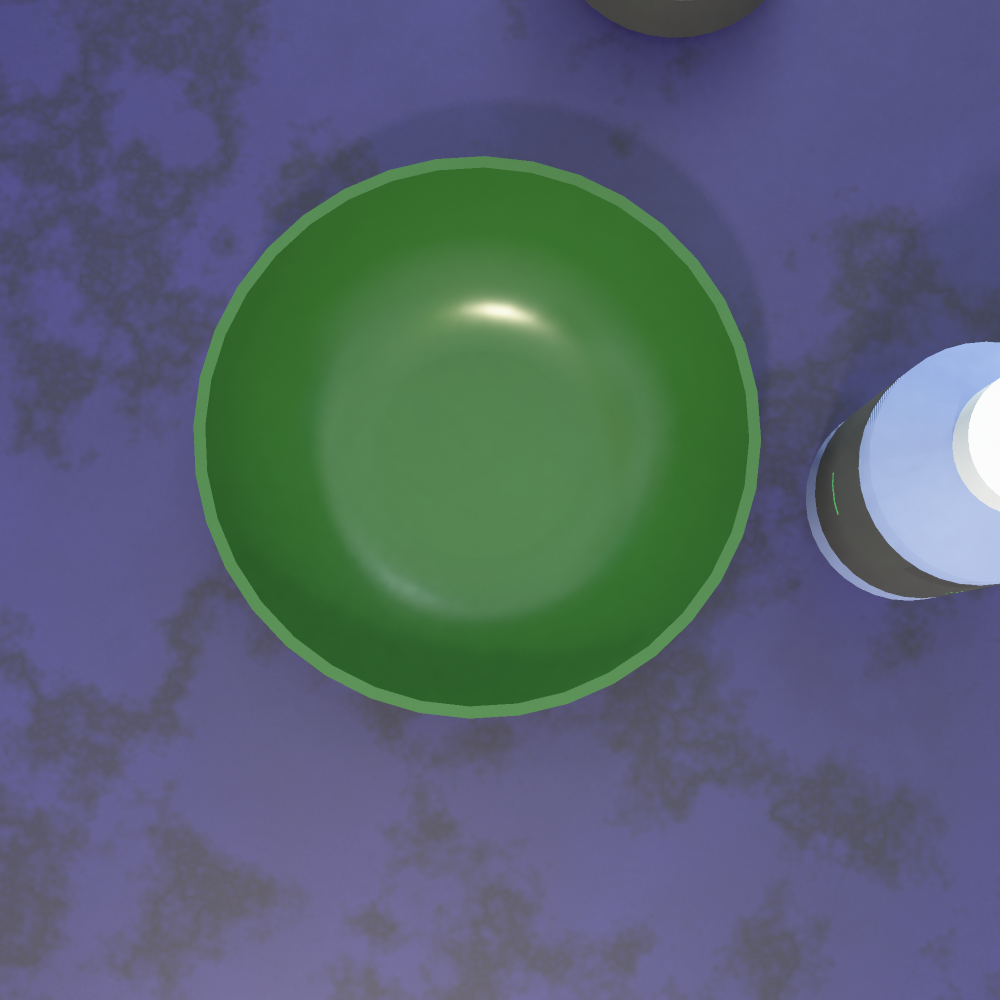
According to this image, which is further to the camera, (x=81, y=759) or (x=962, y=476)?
(x=81, y=759)

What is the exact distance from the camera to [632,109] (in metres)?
0.501

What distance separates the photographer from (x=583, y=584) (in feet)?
1.564

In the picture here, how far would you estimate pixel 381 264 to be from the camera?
1.564 ft

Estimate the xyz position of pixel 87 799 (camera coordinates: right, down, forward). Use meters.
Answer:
(-0.113, 0.082, 0.481)

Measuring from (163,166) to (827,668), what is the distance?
0.233 meters

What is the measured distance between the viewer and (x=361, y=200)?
1.496 ft

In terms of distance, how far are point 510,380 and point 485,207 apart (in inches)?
1.94

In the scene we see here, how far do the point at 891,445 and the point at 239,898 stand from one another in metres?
0.215

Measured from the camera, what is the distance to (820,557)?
1.599 feet

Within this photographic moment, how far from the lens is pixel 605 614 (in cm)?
46.6

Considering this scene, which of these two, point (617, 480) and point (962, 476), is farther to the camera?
point (617, 480)

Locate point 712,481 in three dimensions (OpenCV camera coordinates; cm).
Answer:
(5.6, -0.5, 46.1)

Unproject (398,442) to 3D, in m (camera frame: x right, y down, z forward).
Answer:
(-0.028, -0.016, 0.487)

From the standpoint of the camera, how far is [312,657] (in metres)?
0.441

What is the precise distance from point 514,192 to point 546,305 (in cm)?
3.7

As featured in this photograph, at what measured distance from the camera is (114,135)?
500 millimetres

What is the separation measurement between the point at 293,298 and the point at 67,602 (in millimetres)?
106

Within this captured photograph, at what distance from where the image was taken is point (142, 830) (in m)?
0.480

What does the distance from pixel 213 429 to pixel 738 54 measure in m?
0.186
